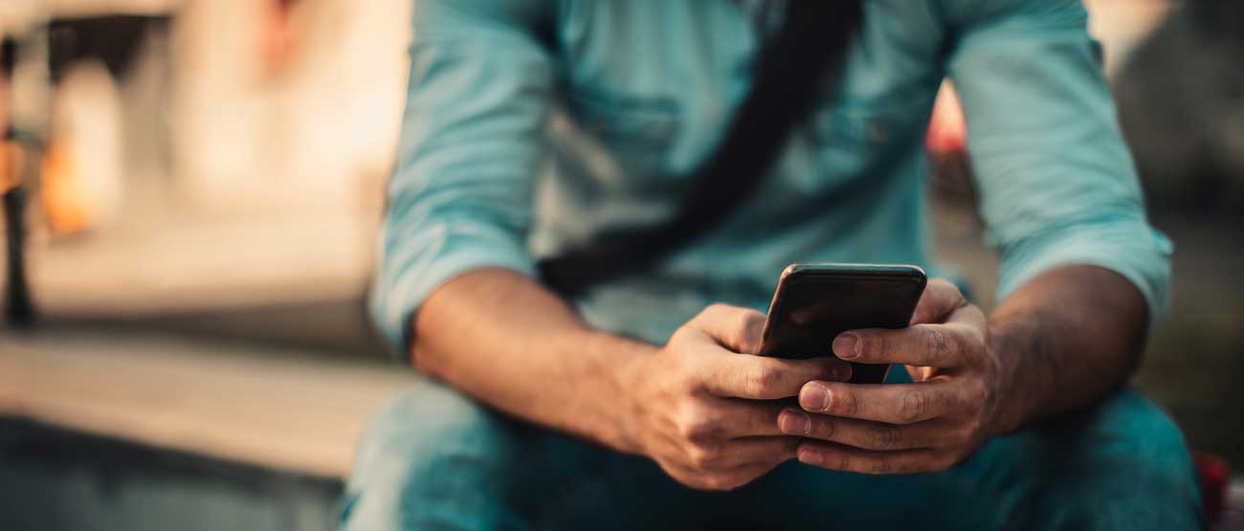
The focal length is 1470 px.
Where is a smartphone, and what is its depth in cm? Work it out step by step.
Location: (838, 308)
Edges: (764, 328), (927, 281)
Size in the image = sqrt((927 - 764)^2 + (328 - 281)^2) = 170 px
Actual size: about 8.0 cm
Depth = focal length * actual size / size in the image = 1470 * 8.0 / 170 = 69.2 cm
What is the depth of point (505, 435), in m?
0.868
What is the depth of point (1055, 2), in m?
0.962
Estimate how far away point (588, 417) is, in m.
0.824
